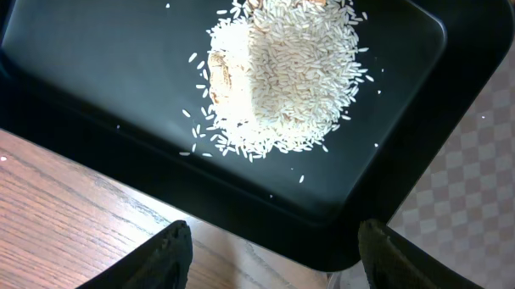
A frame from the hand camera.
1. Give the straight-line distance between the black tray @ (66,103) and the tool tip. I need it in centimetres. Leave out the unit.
16.8
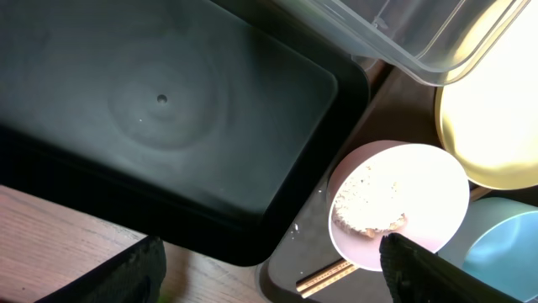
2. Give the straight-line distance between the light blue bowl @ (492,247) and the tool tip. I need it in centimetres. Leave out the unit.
34.2
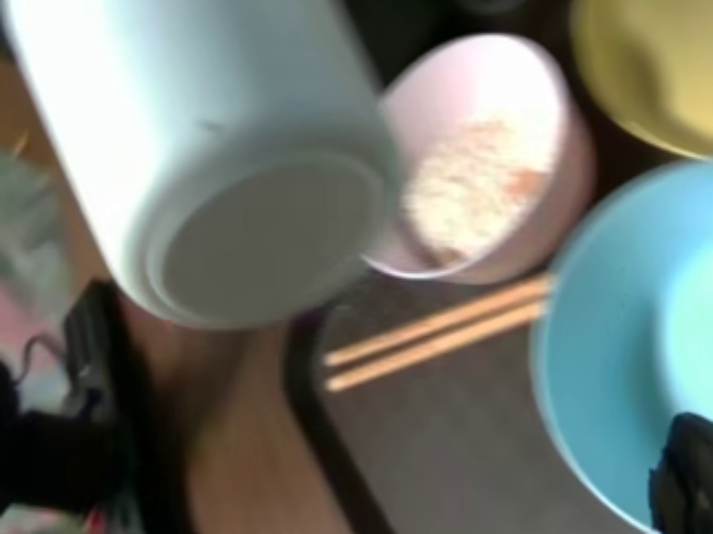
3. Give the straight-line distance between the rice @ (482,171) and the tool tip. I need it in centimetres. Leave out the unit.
27.4
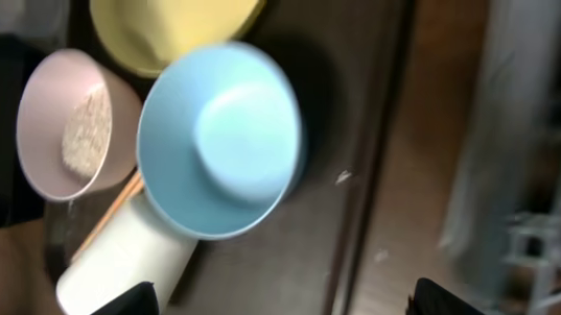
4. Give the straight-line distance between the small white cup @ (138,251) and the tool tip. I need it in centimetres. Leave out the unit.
15.9
